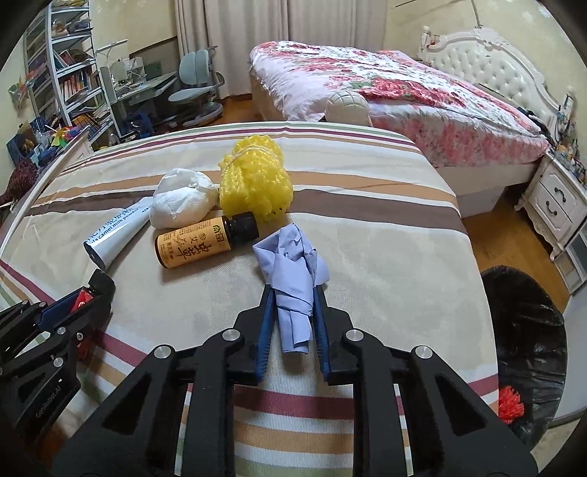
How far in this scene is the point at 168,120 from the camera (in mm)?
2007

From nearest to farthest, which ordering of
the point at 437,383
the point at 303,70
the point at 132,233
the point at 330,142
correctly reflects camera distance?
1. the point at 437,383
2. the point at 132,233
3. the point at 330,142
4. the point at 303,70

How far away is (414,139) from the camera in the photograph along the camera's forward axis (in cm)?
51.3

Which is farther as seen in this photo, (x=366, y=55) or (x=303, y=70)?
(x=366, y=55)

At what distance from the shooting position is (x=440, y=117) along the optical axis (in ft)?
1.559

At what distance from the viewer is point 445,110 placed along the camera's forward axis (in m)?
0.486

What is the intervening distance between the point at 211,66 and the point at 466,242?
2.530 m

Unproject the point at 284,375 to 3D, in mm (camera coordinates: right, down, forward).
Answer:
(-5, 71, 100)

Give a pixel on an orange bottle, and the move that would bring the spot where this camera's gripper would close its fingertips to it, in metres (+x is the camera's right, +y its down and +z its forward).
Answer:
[200, 241], offset (-0.060, -0.034, 0.005)

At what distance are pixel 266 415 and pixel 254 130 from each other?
0.311 meters

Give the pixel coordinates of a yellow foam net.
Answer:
(255, 181)

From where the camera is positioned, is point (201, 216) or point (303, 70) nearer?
point (201, 216)

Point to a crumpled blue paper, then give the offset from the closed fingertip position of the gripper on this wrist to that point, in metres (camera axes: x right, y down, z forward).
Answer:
(293,264), offset (-0.001, -0.022, -0.011)

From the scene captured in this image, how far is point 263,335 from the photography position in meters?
0.082

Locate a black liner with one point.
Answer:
[528, 342]

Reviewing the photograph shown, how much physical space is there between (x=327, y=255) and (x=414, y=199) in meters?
0.106

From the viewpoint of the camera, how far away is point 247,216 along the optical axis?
0.145 meters

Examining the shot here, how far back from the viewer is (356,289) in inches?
5.17

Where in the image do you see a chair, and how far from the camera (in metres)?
(195, 91), 1.659 metres

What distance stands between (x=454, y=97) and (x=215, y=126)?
0.806 m

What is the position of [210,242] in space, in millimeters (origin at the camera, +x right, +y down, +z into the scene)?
(-53, 4, 136)

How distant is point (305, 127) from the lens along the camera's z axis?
28.5 centimetres

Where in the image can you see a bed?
[404, 92]
